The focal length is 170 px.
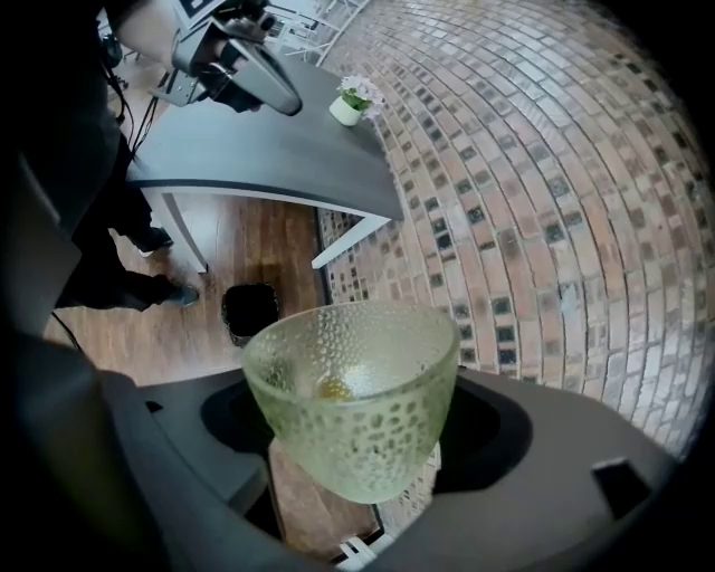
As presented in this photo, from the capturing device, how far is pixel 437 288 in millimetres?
528

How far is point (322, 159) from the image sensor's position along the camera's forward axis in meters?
0.430

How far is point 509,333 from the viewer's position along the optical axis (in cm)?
35.1

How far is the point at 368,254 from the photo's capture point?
2.594 ft

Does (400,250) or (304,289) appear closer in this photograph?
(400,250)

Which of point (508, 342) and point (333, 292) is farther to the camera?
point (333, 292)

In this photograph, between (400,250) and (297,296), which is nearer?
(400,250)

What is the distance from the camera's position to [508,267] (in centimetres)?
35.2

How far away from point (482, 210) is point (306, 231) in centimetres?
112.0

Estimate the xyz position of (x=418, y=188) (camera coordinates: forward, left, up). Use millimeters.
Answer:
(549, -221, 342)

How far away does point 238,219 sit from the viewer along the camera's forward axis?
0.961 m

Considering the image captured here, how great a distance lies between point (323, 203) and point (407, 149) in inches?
17.67

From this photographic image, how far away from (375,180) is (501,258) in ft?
1.576

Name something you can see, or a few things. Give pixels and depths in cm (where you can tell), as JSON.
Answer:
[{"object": "pale green dimpled glass cup", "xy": [352, 392]}, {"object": "bin", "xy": [251, 312], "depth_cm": 83.6}]

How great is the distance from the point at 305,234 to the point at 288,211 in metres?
0.221

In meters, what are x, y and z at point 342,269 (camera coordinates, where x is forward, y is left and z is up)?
(0.974, 0.089, 0.071)

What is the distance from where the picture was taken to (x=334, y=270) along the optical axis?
1046mm

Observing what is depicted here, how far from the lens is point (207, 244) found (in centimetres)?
82.7
